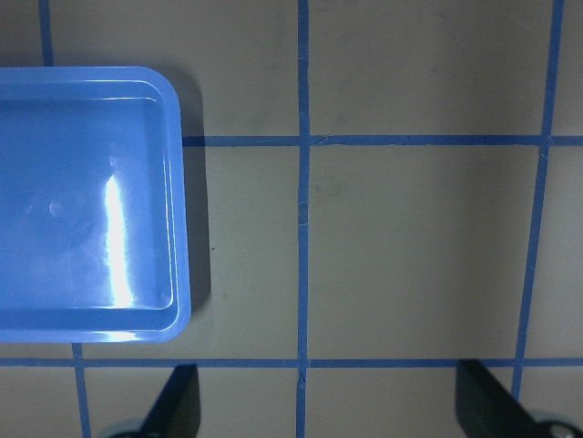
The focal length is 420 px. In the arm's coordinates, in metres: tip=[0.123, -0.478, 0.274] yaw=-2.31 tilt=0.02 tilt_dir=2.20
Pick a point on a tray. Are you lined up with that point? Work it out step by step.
Tray: pixel (81, 201)
Going straight down, the gripper lands at: (306, 240)
Error right in the picture ≈ -0.228 m
Error up in the picture ≈ 0.045 m
Picture right, in the arm's axes = (cos(yaw), sin(yaw)) = (cos(-2.31), sin(-2.31)) = (-0.674, -0.739)
Picture up, in the arm's axes = (-sin(yaw), cos(yaw)) = (0.739, -0.674)
Move = error right × picture right + error up × picture up = -0.228 × (-0.674, -0.739) + 0.045 × (0.739, -0.674) = (0.187, 0.138) m
Target = tip + move = (0.123, -0.478) + (0.187, 0.138) = (0.310, -0.340) m
Distance to move = √(0.187² + 0.138²) = 0.232 m
Lined up (within 0.02 m)? 0.232 ≥ 0.02, so no
